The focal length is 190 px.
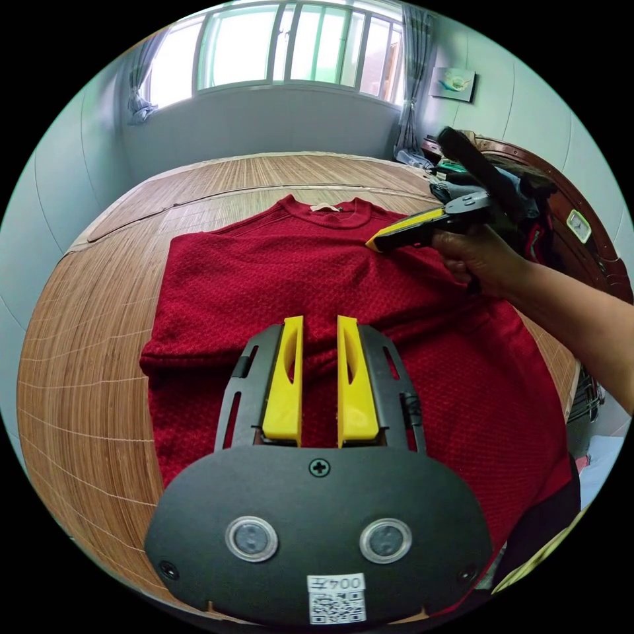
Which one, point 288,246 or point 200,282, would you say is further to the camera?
point 288,246

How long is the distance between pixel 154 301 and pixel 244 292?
14.7cm

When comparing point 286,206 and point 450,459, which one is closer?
point 450,459

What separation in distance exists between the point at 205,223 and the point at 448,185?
0.764 m

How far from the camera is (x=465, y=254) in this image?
15.4 cm

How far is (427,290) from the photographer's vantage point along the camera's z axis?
0.207 meters

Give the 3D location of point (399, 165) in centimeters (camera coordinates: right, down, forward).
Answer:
(58.1, -113.7, 98.1)

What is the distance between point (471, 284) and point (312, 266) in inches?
7.78

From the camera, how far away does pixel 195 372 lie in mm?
146

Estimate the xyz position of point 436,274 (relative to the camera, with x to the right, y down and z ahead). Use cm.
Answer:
(17.0, -7.0, 23.3)

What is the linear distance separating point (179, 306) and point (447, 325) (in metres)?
0.315

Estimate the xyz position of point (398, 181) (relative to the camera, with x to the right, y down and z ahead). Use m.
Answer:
(0.348, -0.615, 0.632)

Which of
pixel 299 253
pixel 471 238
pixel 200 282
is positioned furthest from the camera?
pixel 299 253

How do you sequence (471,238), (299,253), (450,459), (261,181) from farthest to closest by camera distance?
1. (261,181)
2. (299,253)
3. (471,238)
4. (450,459)

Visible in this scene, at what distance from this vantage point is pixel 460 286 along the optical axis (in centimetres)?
22.3

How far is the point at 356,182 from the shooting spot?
51.4 cm

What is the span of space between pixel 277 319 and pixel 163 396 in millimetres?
134

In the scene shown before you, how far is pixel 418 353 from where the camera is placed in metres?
0.178

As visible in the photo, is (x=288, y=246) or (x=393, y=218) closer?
(x=288, y=246)

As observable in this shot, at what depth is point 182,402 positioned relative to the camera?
0.423 ft

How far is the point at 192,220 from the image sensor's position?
308mm

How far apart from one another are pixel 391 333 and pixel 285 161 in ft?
3.073

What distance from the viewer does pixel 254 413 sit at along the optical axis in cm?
6.6
